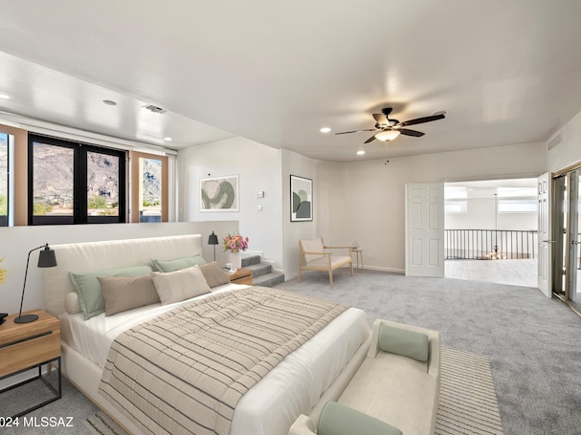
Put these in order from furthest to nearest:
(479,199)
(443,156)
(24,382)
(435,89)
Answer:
(479,199) → (443,156) → (435,89) → (24,382)

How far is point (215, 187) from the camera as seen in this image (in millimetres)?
6334

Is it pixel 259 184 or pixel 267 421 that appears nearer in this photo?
pixel 267 421

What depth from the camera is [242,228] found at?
6.04 m

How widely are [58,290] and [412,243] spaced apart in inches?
234

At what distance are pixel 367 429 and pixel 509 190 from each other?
1192cm

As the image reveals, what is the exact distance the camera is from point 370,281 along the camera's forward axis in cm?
561

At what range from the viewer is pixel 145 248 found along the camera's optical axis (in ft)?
9.99

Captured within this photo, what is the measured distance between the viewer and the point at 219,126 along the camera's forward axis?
4.06m

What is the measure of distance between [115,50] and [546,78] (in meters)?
3.88

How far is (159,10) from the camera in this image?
68.8 inches

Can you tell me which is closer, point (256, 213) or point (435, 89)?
point (435, 89)

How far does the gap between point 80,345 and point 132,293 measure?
0.50 m

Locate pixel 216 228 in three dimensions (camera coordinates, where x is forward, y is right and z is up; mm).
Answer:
(4130, -1087, -167)

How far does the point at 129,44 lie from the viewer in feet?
6.86

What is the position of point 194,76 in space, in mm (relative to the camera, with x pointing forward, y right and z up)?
(2617, -901, 1324)

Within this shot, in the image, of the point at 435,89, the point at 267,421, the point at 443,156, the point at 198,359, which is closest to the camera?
the point at 267,421

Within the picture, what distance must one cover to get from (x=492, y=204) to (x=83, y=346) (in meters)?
13.9

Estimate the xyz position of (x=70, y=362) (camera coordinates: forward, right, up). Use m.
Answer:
(2.19, -1.72, -1.14)

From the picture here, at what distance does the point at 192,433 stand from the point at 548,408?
237 centimetres

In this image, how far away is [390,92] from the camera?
3.00 metres

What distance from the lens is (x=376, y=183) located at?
22.1ft
